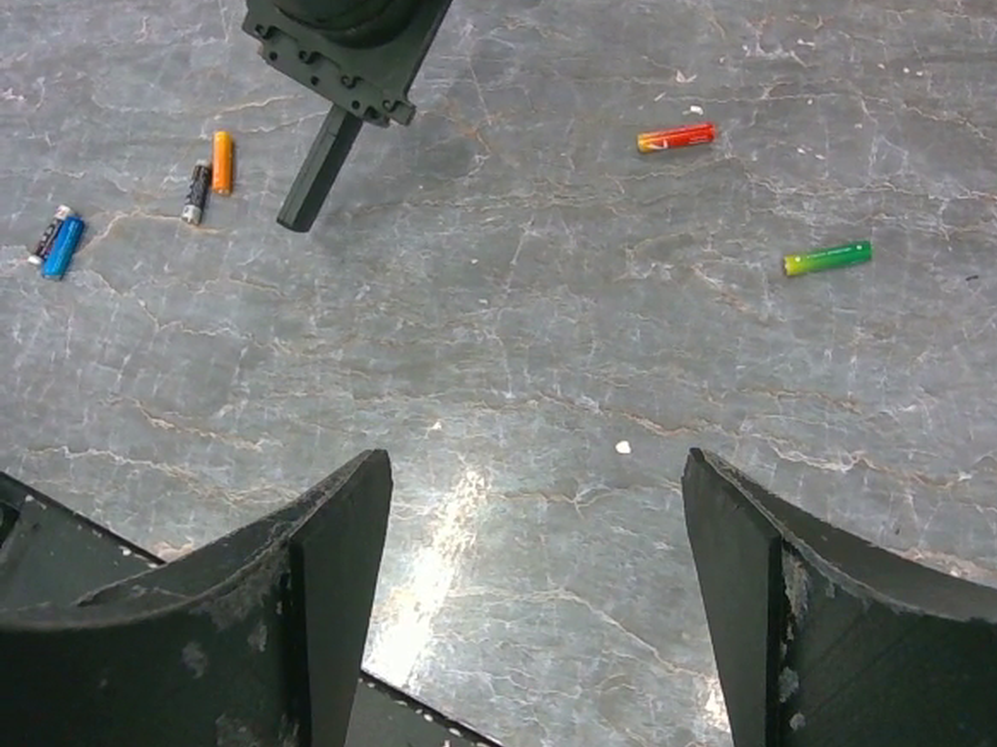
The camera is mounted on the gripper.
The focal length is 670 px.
How far ahead along the tool axis is the blue battery at pixel [60, 243] from the TCP? (Unit: centimetres) A rough figure will do. Use a full sentence. Answer: Only counting the approach direction, the blue battery at pixel [60, 243] is forward of the fingertip plane by 26 cm.
Is the blue battery at pixel [60, 243] further left than the gripper is? Answer: yes
In the approach direction, what's the distance between the fingertips and the green battery at pixel [828, 257]? (Unit: centimetres) A rough figure will do. Use a full sentence. Answer: Along the tool axis, the green battery at pixel [828, 257] sits beyond the tool tip by 18 cm.
How deep is the orange battery at pixel [221, 159] relative to the fingertips, in the gripper's pointing direction? (Unit: centimetres) A rough figure will do. Use a full sentence. Answer: To be level with the orange battery at pixel [221, 159], the gripper must still advance 30 cm.
Which way should I jog the tool to line it up with the dark battery at pixel [197, 192], left or right? Use a full sentence. Answer: Relative to the gripper, the dark battery at pixel [197, 192] is on the left.
please estimate depth for the red battery at pixel [676, 137]
(Unit: centimetres) A rough figure will do. Use a full sentence. Answer: Relative to the camera, the red battery at pixel [676, 137] sits at a depth of 37 cm.
